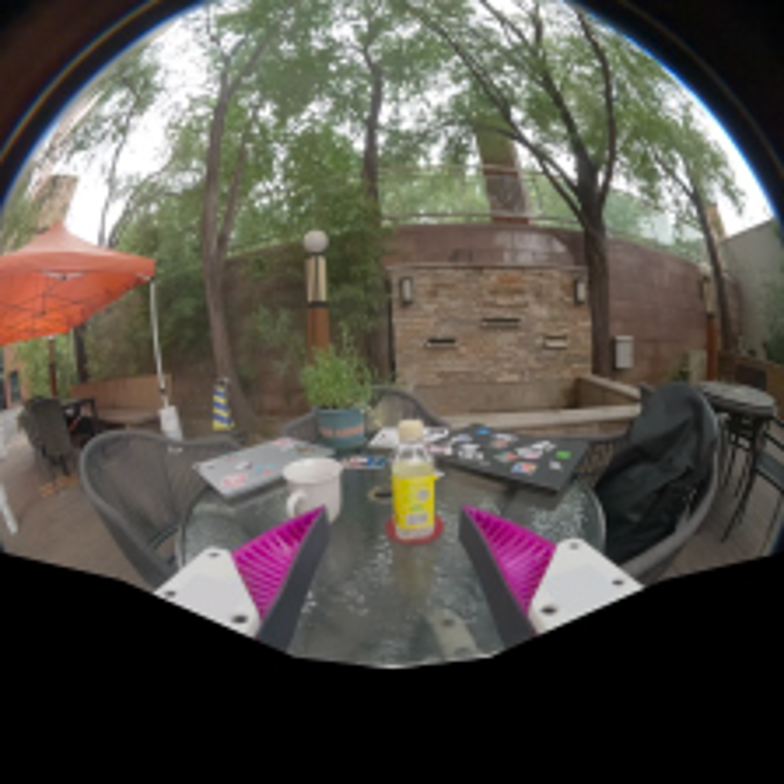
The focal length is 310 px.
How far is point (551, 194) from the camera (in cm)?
281.7
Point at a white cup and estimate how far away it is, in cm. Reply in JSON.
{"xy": [313, 484], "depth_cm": 42.8}
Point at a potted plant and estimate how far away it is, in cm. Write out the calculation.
Position in the image: (337, 383)
Edge pixels: (306, 393), (369, 393)
Size in the image = 369 - 306 = 63 px
Actual size ≈ 16.8 cm
Distance from the camera = focal length · actual size / size in the image = 310 · 16.8 / 63 = 82.7 cm
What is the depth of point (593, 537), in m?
0.345
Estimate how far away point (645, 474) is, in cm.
45.7
